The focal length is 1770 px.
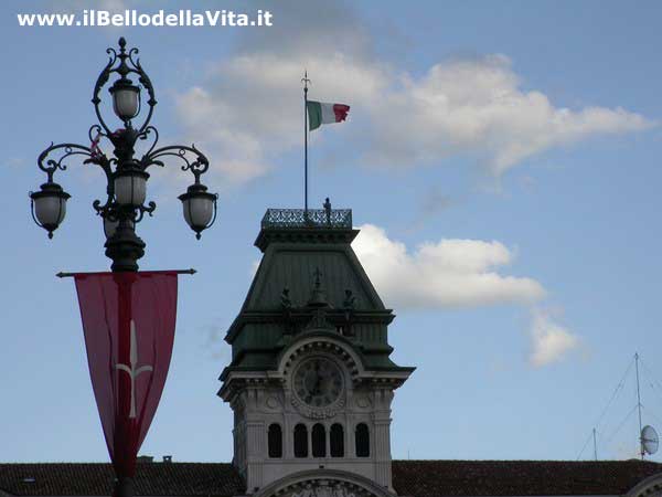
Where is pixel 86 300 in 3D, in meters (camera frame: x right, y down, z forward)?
(-4.18, 0.90, 30.28)

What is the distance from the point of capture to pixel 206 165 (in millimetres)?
32625

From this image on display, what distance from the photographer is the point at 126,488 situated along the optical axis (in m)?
29.3

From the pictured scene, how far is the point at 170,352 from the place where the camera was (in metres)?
30.4

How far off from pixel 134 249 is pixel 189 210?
1.16 meters

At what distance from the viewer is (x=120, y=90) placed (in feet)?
103

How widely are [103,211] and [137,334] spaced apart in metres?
2.37

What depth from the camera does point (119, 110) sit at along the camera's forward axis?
3128 cm

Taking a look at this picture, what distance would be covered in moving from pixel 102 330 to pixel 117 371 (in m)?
0.77

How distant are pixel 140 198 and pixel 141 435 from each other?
4.03m

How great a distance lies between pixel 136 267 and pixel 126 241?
20.8 inches

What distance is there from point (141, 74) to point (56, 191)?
3.09 meters

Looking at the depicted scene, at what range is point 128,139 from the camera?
31.0 m

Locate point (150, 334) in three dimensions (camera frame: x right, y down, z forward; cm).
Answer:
(-308, 146, 3030)

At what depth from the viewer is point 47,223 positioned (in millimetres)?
30109

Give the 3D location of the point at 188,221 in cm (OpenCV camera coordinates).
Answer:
(-247, -47, 3064)

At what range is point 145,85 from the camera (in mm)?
31938

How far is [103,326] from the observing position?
30.2m
